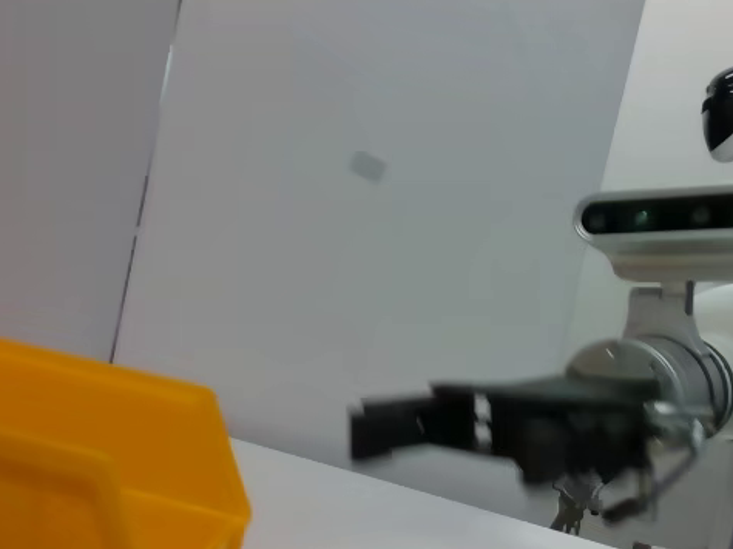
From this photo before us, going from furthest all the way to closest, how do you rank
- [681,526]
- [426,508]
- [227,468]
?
[681,526] → [426,508] → [227,468]

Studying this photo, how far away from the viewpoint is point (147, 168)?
881mm

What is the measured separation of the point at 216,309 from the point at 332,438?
161mm

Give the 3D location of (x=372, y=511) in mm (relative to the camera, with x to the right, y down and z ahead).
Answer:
(5, 182, 721)

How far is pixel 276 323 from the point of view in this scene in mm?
867

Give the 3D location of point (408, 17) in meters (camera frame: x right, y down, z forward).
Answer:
(0.037, -0.225, 0.827)

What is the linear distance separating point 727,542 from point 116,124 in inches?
65.83

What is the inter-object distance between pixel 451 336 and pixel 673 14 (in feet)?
6.26

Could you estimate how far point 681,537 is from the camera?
2423mm

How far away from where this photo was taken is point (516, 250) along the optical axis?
823 mm

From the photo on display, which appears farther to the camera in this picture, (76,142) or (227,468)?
(76,142)

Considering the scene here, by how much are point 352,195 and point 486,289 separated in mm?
147

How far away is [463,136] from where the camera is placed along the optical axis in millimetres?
825

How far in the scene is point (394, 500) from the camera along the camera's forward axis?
0.76m

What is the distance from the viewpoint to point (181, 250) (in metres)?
0.88

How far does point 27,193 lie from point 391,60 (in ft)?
1.07

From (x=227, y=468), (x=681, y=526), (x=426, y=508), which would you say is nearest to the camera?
(x=227, y=468)

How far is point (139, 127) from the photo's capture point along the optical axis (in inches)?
33.76

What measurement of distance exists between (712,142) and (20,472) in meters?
1.89

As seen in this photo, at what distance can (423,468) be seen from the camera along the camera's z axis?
85.0 centimetres

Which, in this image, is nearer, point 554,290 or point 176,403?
point 176,403

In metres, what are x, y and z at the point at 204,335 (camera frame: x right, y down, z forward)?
(-0.151, 0.057, 0.880)
